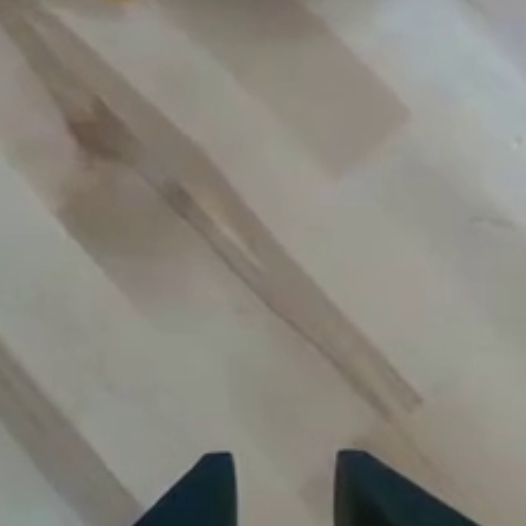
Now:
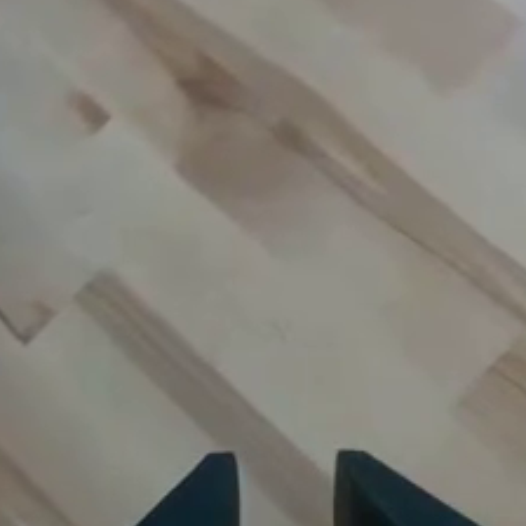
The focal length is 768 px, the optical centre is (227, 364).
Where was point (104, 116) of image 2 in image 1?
out of view
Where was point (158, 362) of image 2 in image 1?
[17, 414]
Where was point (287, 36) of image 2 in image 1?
[185, 93]
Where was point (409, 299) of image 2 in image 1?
[273, 378]
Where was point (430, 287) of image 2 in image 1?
[295, 368]
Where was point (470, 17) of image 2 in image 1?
[364, 102]
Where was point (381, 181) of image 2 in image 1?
[260, 256]
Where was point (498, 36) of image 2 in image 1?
[389, 126]
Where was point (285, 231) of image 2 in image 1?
[160, 294]
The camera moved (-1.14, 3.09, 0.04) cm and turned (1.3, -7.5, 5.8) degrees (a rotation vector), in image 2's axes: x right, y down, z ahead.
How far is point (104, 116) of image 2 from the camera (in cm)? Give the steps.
Match in image 1: out of view, so can't triangulate
Depth ≈ 30.7 cm
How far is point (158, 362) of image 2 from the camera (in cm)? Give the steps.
Match in image 1: (17, 414)
Lens distortion: small
Corrected for the turn = (17, 414) rotated by (-1.3, 7.5, -5.8) degrees = (128, 445)
Disparity in y = 445 - 362 = 83 px
Pixels from centre = 445 - 364 = 81 px
Depth = (focal length * move down - pixels from centre * move ahead) / disparity = (768 * 3.09 - 81 * 0.04) / 83 = (2373.12 - 3.24) / 83 = 2369.88 / 83 = 28.6 cm
